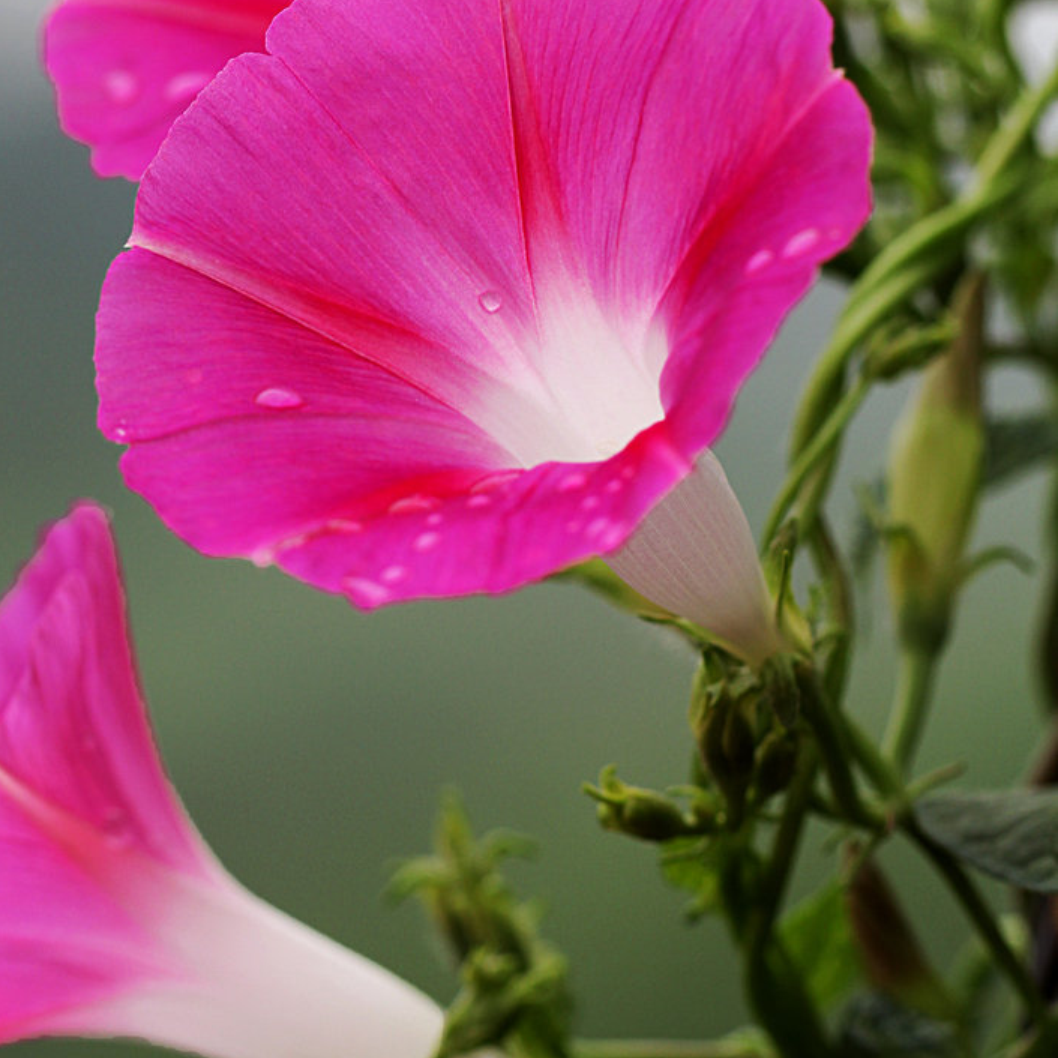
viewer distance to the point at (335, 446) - 0.169 m.
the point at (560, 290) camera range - 0.173 m.
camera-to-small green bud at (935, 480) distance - 0.227 m.
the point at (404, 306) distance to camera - 0.171 m.
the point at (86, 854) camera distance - 0.213 m.
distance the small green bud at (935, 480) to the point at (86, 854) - 0.075 m.
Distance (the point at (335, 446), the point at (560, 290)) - 0.017 m.
